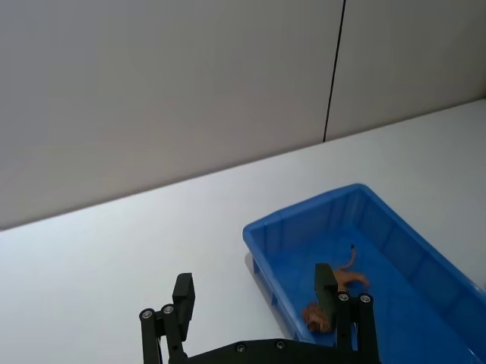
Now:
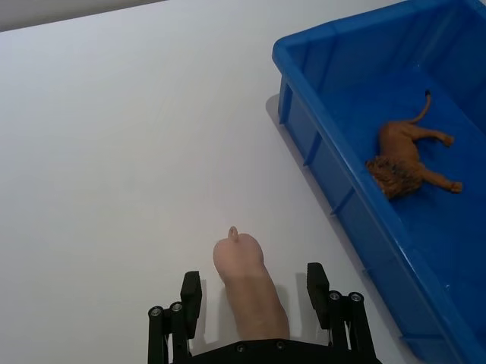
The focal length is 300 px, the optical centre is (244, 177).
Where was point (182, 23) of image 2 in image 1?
[187, 200]
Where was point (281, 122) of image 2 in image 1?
[255, 272]
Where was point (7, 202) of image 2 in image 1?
[62, 346]
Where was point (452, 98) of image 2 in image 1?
[374, 245]
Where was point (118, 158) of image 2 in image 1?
[141, 306]
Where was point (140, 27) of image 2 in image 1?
[158, 205]
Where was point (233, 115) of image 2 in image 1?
[221, 268]
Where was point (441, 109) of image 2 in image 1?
[367, 254]
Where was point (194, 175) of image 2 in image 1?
[194, 316]
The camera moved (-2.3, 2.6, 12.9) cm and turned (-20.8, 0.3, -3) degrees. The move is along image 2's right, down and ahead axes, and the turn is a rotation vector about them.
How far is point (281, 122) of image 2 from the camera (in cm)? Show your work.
Match in image 1: (255, 272)
Lens distortion: small
Without the rotation = (255, 272) rotated by (20.8, -0.3, 3) degrees = (251, 160)
Shift in y = 160 - 122 = 38 px
Pixels from centre = 160 - 177 = -17 px
Depth = (focal length · move down - pixels from centre · move ahead) / shift = (300 · 2.6 - (-17) · 12.9) / 38 = (780 - (-219.3)) / 38 = 999.3 / 38 = 26.3 cm
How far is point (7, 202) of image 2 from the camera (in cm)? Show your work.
Match in image 1: (62, 346)
Lens distortion: small
Without the rotation = (62, 346) rotated by (20.8, -0.3, 3) degrees = (76, 214)
Shift in x = 76 - 7 = 69 px
Pixels from centre = 76 - 244 = -168 px
Depth = (focal length · move right - pixels from centre · move ahead) / shift = (300 · (-2.3) - (-168) · 12.9) / 69 = (-690 - (-2167.2)) / 69 = 1477.2 / 69 = 21.4 cm
